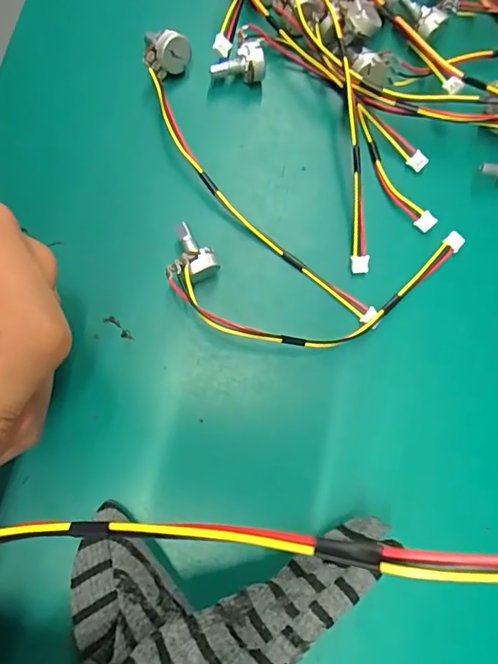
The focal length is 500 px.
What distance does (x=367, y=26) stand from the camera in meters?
0.22

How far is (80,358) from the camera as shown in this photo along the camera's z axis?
0.682ft

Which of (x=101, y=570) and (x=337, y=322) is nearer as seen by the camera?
(x=101, y=570)

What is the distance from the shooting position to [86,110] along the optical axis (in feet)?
0.77

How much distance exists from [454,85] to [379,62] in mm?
35

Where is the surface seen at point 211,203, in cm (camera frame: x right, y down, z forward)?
(-1.7, -5.9, 22.9)

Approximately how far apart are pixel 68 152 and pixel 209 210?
7.6 centimetres

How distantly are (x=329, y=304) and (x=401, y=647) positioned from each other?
0.449 feet

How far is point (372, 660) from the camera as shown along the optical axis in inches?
7.54

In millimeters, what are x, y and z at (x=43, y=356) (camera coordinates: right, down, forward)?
(-52, 6, 126)

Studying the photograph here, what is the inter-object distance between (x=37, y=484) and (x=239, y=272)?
0.393 ft

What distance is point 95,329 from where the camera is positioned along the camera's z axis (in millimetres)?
210

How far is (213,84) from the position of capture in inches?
9.36

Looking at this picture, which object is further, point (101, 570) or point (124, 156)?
point (124, 156)

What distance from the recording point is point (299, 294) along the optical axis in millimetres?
217

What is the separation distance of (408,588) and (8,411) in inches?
6.40

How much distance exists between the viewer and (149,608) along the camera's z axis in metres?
0.17

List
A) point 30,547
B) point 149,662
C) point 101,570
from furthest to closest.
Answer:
point 30,547, point 101,570, point 149,662

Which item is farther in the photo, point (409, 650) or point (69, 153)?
point (69, 153)

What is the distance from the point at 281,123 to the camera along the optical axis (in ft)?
0.77

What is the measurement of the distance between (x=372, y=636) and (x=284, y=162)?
0.661 ft

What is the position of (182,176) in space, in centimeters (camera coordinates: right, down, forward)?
(-3.1, -7.3, 23.3)

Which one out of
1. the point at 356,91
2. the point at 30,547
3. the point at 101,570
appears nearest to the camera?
the point at 101,570
